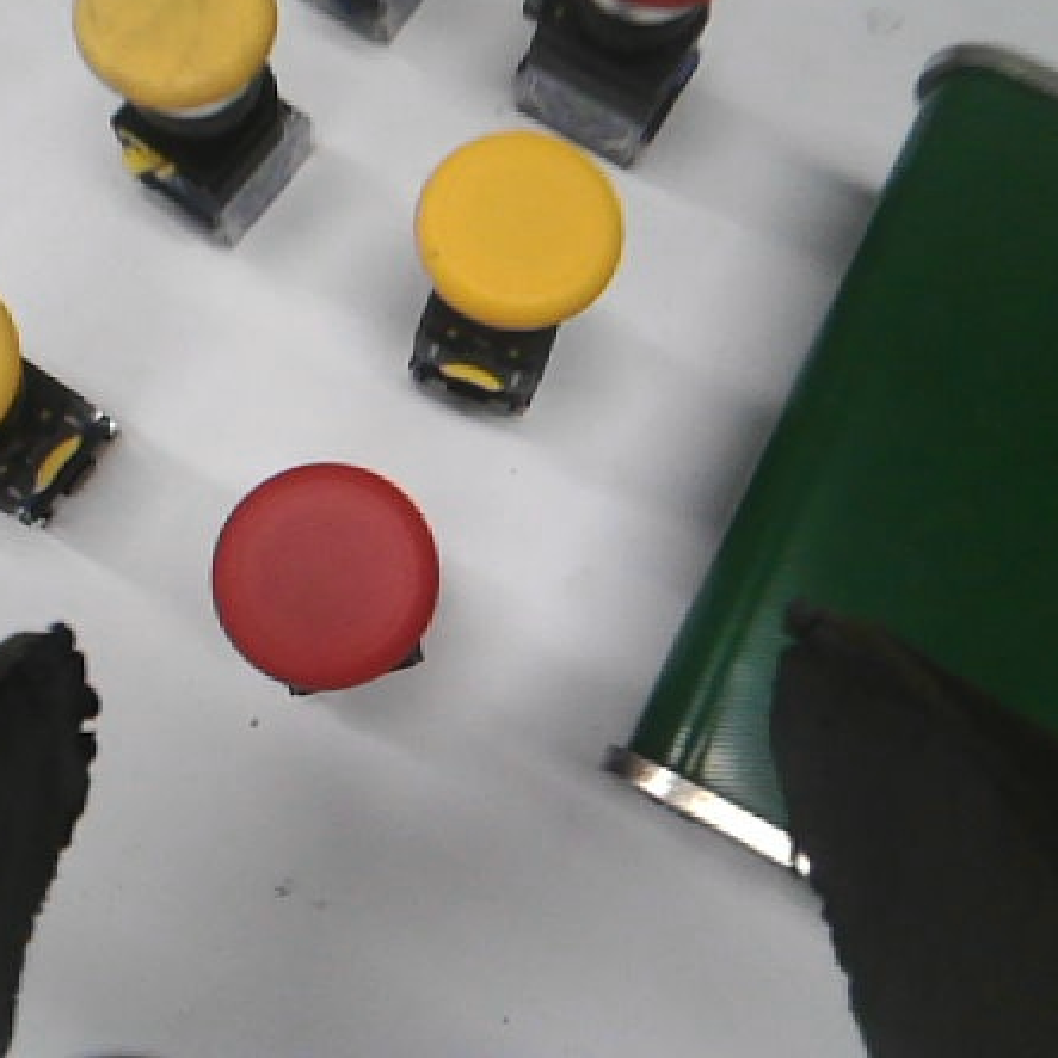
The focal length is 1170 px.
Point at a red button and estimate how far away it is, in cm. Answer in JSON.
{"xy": [323, 579], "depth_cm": 19.6}
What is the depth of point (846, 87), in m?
0.306
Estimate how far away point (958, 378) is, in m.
0.217
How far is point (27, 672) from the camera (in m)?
0.100
